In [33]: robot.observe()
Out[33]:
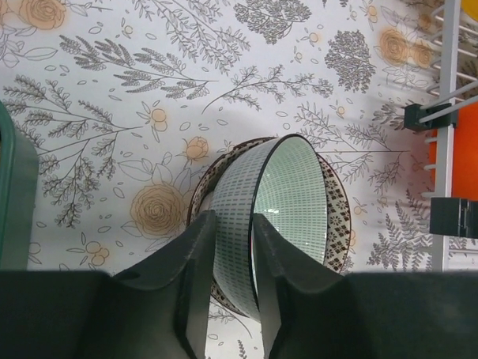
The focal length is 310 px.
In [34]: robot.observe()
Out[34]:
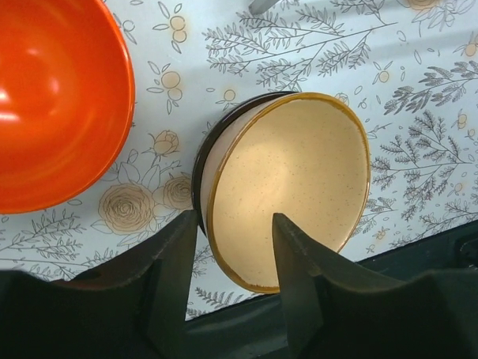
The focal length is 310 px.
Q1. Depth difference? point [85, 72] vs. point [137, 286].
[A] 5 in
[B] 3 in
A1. B

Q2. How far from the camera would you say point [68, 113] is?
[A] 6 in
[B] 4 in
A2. A

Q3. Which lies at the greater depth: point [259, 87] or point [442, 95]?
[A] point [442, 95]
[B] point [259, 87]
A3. A

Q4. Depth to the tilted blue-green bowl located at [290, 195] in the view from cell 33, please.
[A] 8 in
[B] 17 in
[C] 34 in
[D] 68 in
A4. A

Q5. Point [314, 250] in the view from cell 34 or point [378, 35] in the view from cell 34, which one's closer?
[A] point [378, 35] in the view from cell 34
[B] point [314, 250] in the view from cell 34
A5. B

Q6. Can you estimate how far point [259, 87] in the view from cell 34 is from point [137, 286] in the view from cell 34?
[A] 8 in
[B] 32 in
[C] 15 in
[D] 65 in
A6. A

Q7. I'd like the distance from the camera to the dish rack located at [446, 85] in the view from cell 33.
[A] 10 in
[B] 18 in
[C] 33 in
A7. A

